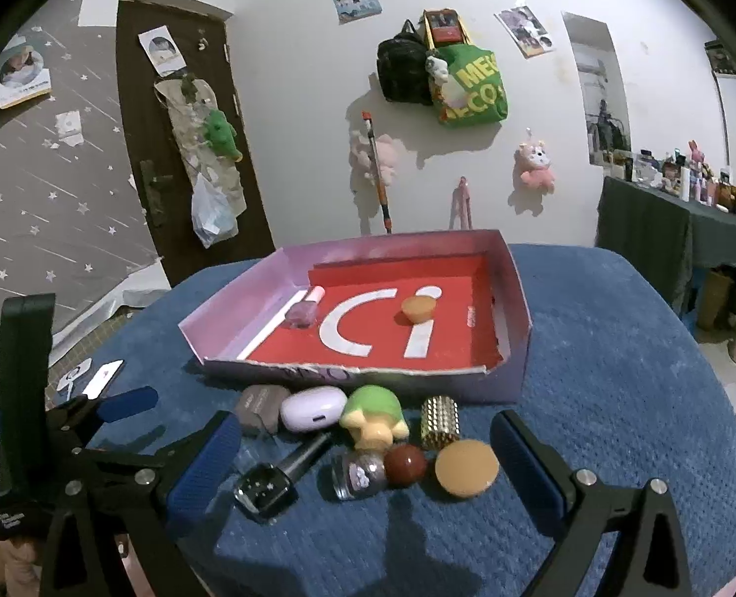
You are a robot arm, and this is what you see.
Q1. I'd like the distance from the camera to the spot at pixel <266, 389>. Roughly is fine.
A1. 24 centimeters

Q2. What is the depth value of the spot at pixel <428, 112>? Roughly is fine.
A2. 121 centimeters

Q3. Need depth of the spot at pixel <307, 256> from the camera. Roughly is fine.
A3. 45 centimeters

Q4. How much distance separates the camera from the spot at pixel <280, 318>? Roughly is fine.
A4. 39 centimeters

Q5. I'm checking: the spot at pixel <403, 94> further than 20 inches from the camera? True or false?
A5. true

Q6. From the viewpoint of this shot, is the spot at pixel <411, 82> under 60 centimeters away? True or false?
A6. false

